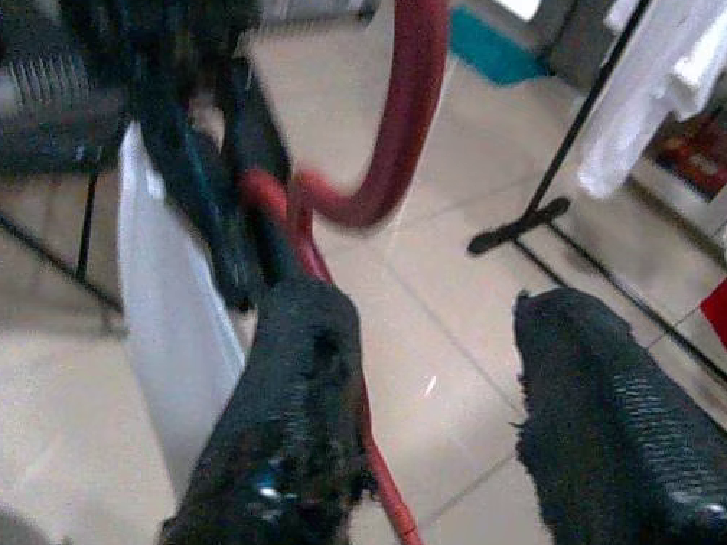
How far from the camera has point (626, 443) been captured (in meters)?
0.063

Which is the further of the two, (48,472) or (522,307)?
(48,472)

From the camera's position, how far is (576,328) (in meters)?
0.077

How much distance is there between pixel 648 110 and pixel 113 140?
810 millimetres

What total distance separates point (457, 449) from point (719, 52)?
0.718 meters

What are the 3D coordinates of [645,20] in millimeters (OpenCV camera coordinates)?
(490, -438, 963)

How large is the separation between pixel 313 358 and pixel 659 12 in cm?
108.0

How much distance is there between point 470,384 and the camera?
1040mm

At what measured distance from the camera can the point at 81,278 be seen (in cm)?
90.3

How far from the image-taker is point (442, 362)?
1057mm

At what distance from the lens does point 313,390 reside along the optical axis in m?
0.070

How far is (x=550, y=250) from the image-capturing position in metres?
1.338

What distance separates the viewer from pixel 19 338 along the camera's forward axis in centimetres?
92.8

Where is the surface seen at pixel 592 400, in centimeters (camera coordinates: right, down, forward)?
(2.7, 1.5, 6.8)

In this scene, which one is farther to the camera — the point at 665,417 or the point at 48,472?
the point at 48,472

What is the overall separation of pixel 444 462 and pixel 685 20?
0.779 meters

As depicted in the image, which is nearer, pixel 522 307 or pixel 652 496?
pixel 652 496

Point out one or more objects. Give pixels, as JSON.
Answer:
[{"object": "hanger", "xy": [403, 88]}]
